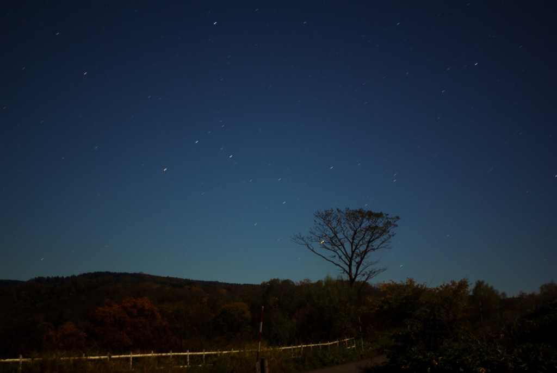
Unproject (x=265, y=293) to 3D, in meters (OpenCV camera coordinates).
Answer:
(-1.40, 11.77, 40.53)

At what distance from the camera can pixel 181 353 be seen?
12.4m

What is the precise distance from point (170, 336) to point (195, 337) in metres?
4.28

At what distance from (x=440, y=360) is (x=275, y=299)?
104 feet

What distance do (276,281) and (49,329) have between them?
878 inches

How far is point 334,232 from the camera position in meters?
32.1

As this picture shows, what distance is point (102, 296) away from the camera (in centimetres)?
4231

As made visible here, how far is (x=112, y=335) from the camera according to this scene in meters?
24.2

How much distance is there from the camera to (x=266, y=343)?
671 inches

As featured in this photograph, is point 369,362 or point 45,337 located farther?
point 45,337

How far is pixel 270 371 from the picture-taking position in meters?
12.7

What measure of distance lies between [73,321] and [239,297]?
19687 mm

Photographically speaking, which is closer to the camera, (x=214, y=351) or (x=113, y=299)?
(x=214, y=351)

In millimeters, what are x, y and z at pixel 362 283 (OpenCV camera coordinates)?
(7574, 8751, 33344)

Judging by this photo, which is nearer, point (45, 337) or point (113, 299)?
point (45, 337)

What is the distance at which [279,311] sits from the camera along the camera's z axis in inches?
1233

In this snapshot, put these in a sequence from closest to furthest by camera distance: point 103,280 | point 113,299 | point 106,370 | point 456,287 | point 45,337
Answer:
point 106,370 < point 456,287 < point 45,337 < point 113,299 < point 103,280

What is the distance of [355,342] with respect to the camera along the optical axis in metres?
23.2

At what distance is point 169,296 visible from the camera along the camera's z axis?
1955 inches

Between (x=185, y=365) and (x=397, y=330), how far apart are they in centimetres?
731

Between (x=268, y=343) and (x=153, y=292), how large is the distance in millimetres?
34993

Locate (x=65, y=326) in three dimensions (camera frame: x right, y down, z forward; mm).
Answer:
(-14012, 9216, 24344)

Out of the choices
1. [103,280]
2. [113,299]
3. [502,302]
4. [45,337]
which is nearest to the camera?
[45,337]
